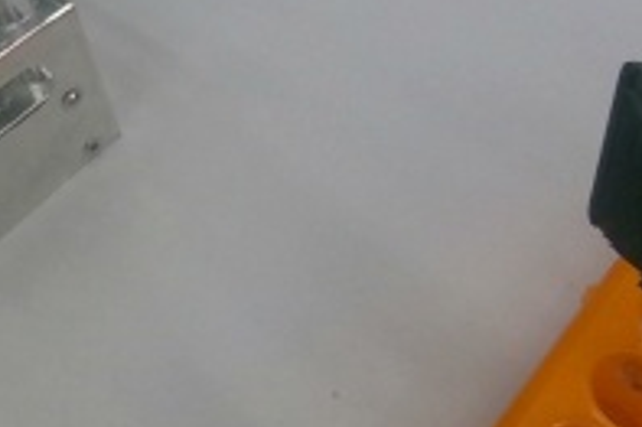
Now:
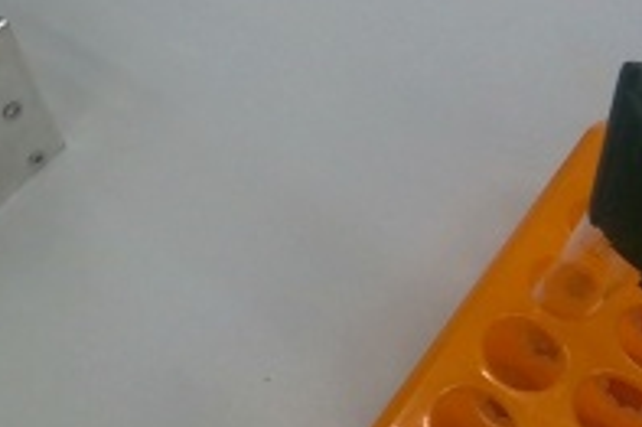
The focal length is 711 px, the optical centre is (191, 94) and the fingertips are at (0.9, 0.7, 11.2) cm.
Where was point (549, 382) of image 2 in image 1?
out of view
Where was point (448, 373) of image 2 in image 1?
[554, 409]
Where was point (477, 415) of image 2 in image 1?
out of view
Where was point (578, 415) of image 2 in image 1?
out of view
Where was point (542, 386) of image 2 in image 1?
out of view
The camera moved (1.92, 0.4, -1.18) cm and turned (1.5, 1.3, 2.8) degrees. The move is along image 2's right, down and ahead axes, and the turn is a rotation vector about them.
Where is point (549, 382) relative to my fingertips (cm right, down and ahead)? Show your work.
Match in image 1: out of view, so can't triangulate
Depth by eye ≈ 16.5 cm
Right of the camera = (x - centre x) · depth / focal length = (549 - 191) · 16.5 / 711 = 8.3 cm
Down from the camera = (y - centre y) · depth / focal length = (382 - 94) · 16.5 / 711 = 6.7 cm
Offset = (right, down, depth) - fingertips = (8.3, 6.7, 16.5) - (0.9, 0.7, 11.2) = (7.4, 6.0, 5.3) cm
Would the fingertips close on that exact spot? no
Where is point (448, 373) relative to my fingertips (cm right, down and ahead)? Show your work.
Match in image 1: (554, 409)
Lens distortion: small
Corrected for the turn = (554, 409) rotated by (-1.5, -1.3, -2.8) degrees = (553, 410)
Disparity in x = 553 - 448 = 105 px
Pixels from centre = 553 - 191 = 362 px
Depth = (focal length · move right - pixels from centre · move ahead) / disparity = (711 · 1.92 - 362 · (-1.18)) / 105 = (1365.12 - (-427.16)) / 105 = 1792.28 / 105 = 17.1 cm
Right of the camera = (x - centre x) · depth / focal length = (448 - 191) · 17.1 / 711 = 6.2 cm
Down from the camera = (y - centre y) · depth / focal length = (373 - 94) · 17.1 / 711 = 6.7 cm
Offset = (right, down, depth) - fingertips = (6.2, 6.7, 17.1) - (0.9, 0.7, 11.2) = (5.3, 6.0, 5.9) cm
Would the fingertips close on that exact spot? no
